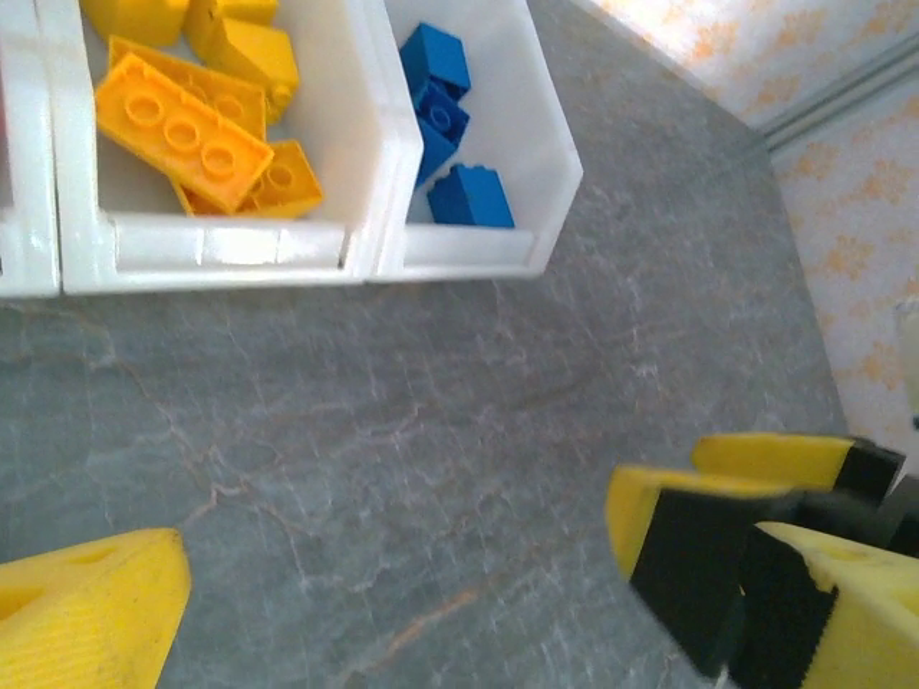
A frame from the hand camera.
- narrower than 20 mm, the yellow lego at [145, 111]?
- No
- Camera distance of the small blue square brick at [467, 197]? Tell me briefly.
- Depth: 315 mm.
- How far does the small blue square brick at [467, 197] sit from the yellow lego at [145, 111]? Tell me briefly.
- approx 160 mm
